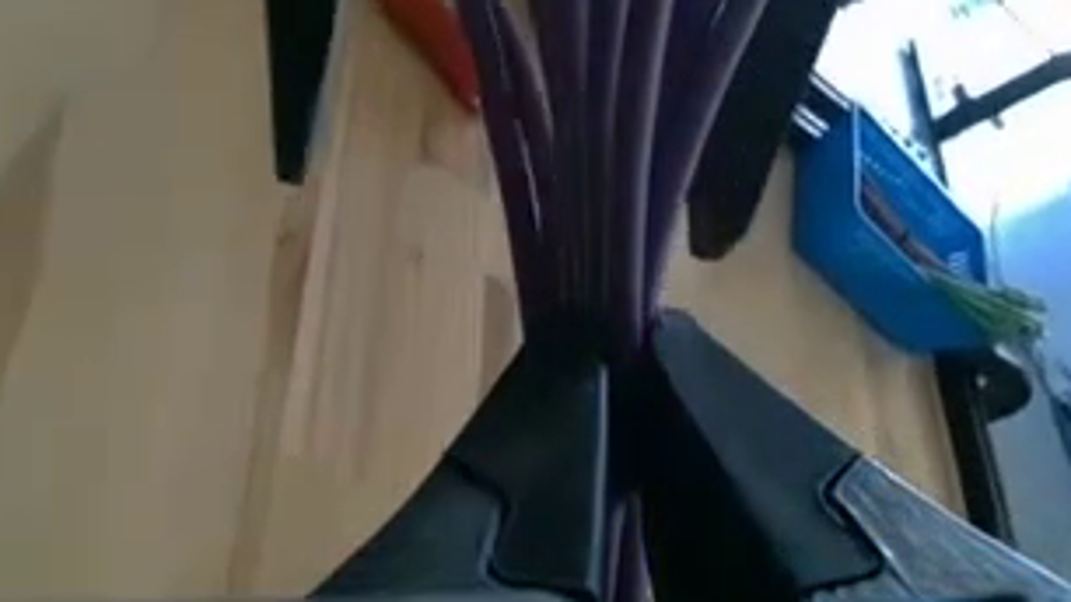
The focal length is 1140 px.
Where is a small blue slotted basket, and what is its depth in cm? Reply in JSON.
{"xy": [862, 264], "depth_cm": 71.1}
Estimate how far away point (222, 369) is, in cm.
38.5
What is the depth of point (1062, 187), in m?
4.07
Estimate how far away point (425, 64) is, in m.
0.54
